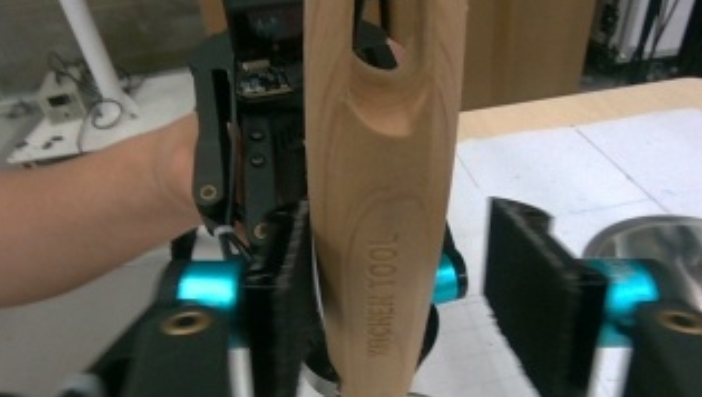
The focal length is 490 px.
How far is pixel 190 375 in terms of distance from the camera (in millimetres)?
54

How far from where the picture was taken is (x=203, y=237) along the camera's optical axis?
0.406m

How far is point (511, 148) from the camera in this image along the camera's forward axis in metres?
0.470

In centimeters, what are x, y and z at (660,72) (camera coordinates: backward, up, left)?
(-187.3, 48.4, -119.3)

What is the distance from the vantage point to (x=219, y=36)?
0.618ft

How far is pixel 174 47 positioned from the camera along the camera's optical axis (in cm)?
255.2

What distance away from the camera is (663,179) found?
40.8cm

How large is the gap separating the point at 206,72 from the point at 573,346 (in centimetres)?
15.5

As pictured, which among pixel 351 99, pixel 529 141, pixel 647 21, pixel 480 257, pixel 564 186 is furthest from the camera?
pixel 647 21

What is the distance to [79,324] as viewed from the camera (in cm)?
125.5

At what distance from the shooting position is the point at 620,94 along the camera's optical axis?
0.573 m

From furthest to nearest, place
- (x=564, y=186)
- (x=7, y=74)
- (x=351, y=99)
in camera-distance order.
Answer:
1. (x=7, y=74)
2. (x=564, y=186)
3. (x=351, y=99)

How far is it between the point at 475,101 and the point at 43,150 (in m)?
1.632

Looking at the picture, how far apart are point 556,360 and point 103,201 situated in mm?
273

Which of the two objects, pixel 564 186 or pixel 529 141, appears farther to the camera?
pixel 529 141

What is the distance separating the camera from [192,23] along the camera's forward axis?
2.499 meters

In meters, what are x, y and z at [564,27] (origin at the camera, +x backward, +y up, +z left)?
(-1.805, 0.628, -0.789)

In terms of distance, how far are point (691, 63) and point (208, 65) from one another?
1.391 meters

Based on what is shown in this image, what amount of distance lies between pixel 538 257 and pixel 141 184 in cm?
24.6

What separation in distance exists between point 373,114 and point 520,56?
194.0 cm

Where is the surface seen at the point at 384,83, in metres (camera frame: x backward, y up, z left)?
(-0.086, 0.020, -0.006)

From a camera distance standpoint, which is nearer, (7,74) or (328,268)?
(328,268)

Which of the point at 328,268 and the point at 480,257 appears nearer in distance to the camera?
the point at 328,268
